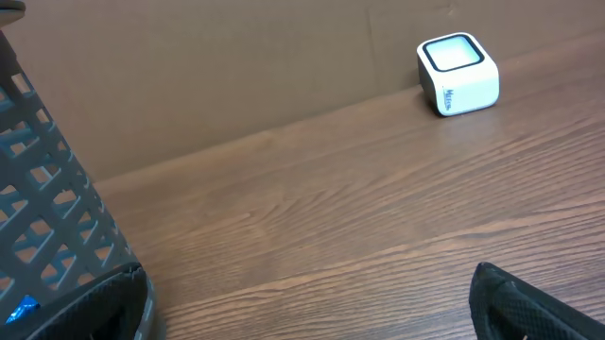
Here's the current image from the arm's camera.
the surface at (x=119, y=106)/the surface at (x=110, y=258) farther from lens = surface at (x=119, y=106)
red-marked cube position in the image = not in the image
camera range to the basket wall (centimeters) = 18.3
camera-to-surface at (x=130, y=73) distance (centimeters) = 56.9
